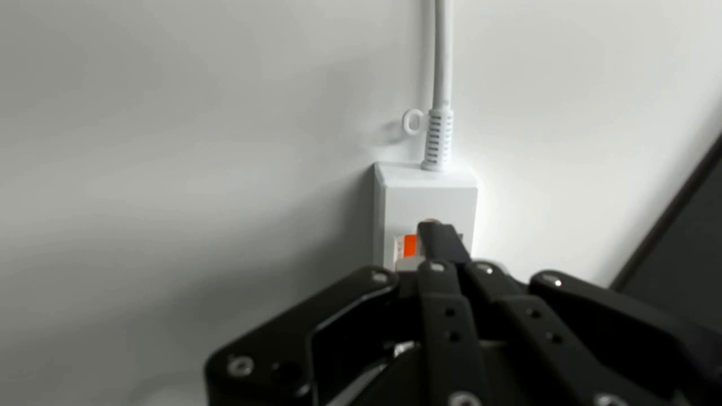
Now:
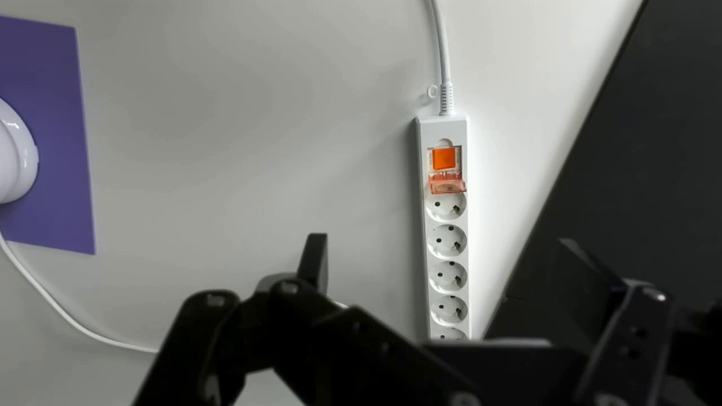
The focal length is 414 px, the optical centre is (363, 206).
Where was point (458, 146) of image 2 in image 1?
[456, 236]
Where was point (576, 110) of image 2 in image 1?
[648, 183]
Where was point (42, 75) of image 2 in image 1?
out of view
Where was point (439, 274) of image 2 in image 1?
out of view
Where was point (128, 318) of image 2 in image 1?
out of view
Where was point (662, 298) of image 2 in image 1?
on the gripper
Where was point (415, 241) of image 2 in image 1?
hidden
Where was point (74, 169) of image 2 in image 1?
out of view
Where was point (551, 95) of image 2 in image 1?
[614, 154]
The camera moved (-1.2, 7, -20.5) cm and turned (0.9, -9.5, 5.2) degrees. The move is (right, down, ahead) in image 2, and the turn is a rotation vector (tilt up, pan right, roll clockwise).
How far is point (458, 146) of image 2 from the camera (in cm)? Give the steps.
Same point in image 1: (456, 236)
Lens distortion: small
Without the rotation = (456, 236) rotated by (-0.9, 9.5, -5.2) degrees = (535, 232)
Parallax in y = 232 - 146 = 86 px
Pixels from centre = 232 - 206 = 26 px
Depth = (focal length * move down - pixels from centre * move ahead) / parallax = (414 * 7 - 26 * (-20.5)) / 86 = (2898 - (-533)) / 86 = 3431 / 86 = 39.9 cm
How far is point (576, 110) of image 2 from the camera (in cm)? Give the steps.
Same point in image 1: (648, 183)
Lens distortion: small
Without the rotation = (648, 183) rotated by (-0.9, 9.5, -5.2) degrees = (759, 154)
Parallax in x = 759 - 576 = 183 px
Pixels from centre = 759 - 363 = 396 px
Depth = (focal length * move right - pixels from centre * move ahead) / parallax = (414 * (-1.2) - 396 * (-20.5)) / 183 = (-496.8 - (-8118)) / 183 = 7621.2 / 183 = 41.6 cm
